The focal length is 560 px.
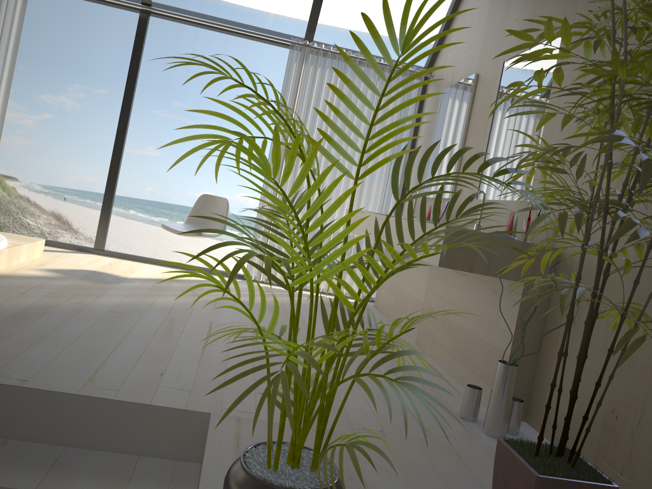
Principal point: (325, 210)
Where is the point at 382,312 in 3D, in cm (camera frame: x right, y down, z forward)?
(46, 81, 452)

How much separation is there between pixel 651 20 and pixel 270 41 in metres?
3.81

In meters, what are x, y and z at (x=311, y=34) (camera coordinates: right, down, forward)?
(-0.13, -1.50, 4.81)

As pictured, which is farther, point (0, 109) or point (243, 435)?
point (0, 109)

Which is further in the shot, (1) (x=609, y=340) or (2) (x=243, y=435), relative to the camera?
(1) (x=609, y=340)

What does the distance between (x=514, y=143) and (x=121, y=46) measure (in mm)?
13064

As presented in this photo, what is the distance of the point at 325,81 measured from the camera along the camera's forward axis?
483 cm

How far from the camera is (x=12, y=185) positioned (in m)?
13.1

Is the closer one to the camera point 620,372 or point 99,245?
point 620,372

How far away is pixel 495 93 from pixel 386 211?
166 cm

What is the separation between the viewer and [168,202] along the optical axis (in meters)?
14.7

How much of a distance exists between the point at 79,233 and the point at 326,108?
439 inches

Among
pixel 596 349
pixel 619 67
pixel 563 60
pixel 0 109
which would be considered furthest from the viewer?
pixel 0 109

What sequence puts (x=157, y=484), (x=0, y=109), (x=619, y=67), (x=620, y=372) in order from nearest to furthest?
(x=619, y=67) → (x=157, y=484) → (x=620, y=372) → (x=0, y=109)

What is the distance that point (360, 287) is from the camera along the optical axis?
3.60ft

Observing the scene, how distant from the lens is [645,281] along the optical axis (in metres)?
1.93

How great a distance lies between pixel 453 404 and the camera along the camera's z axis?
2516mm

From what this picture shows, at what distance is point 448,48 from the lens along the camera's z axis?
462 centimetres

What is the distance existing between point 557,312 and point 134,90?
375 centimetres

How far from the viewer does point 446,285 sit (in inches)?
131

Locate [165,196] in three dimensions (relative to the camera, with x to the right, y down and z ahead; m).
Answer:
(-4.18, -0.37, 14.66)

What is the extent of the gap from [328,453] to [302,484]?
0.68 meters

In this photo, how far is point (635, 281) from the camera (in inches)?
50.3
